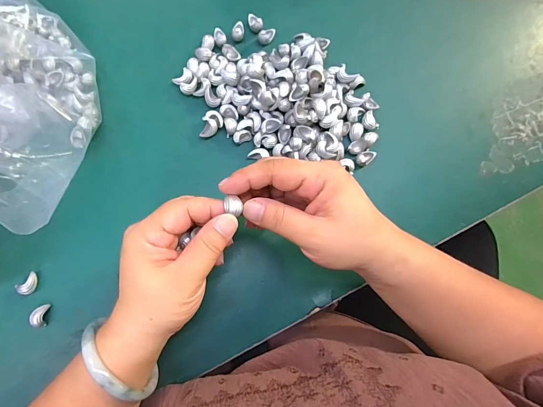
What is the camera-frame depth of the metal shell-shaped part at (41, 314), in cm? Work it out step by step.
Edge pixels: (42, 304), (37, 328)
Real size across the line of sight ~ 2.1 cm
Size in the image = sqrt((42 - 37)**2 + (328 - 304)**2) = 25 px
Focal length ~ 330 px
Distance from the camera = focal length * real size / size in the image = 330 * 2.1 / 25 = 27.7 cm
